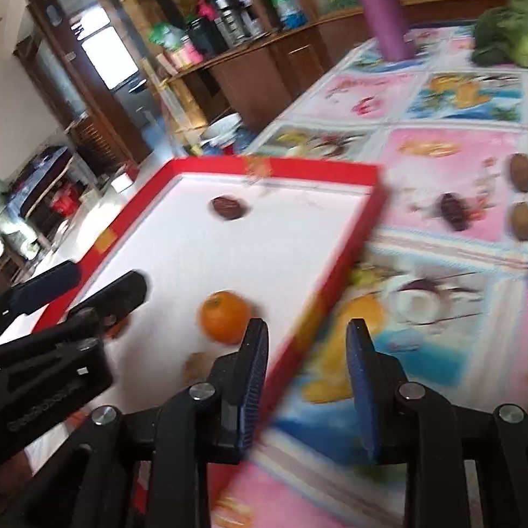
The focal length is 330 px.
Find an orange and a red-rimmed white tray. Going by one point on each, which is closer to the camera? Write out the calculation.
Orange: pixel (224, 313), depth ≈ 18.2 cm
Red-rimmed white tray: pixel (290, 252), depth ≈ 23.5 cm
Comparison: 18.2 < 23.5
Closer to the camera: orange
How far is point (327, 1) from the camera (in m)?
1.190
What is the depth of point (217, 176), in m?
0.339
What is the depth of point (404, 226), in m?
0.220
